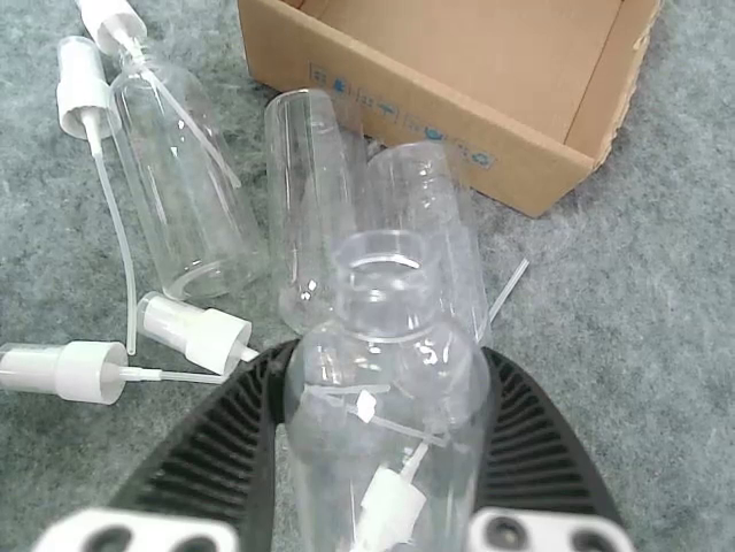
camera to the box at (391, 97) distance pls It's roughly 21.4 cm from the lens.
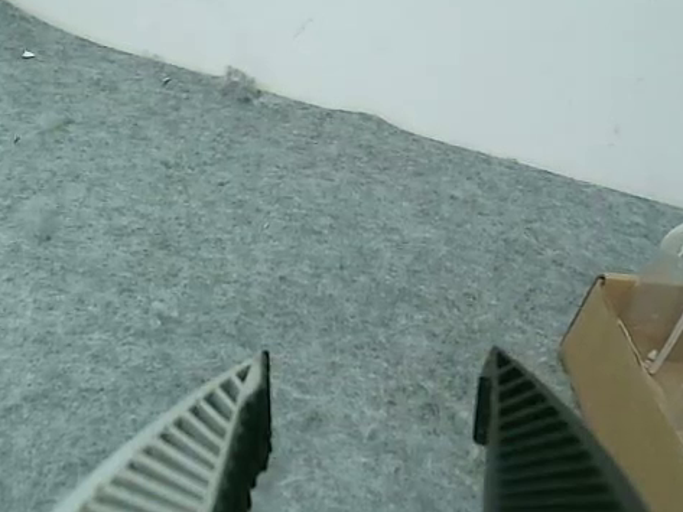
camera to the shallow brown cardboard box at (620, 377) distance pls It's roughly 32.8 cm from the lens.
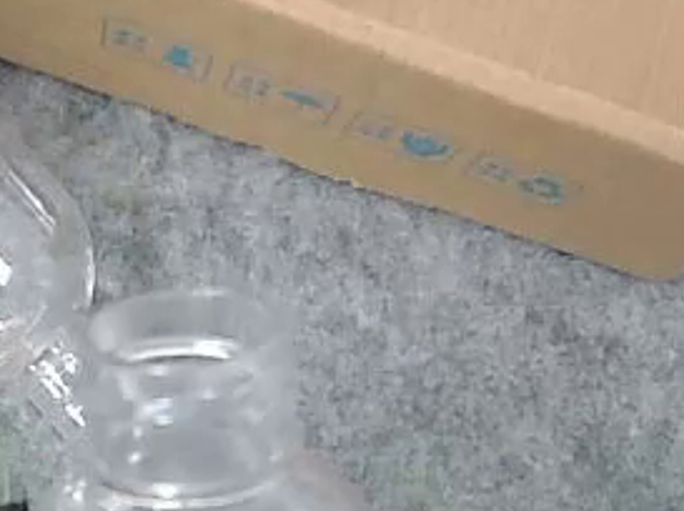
camera to the cardboard box at (394, 141) distance pls It's roughly 20.2 cm from the lens.
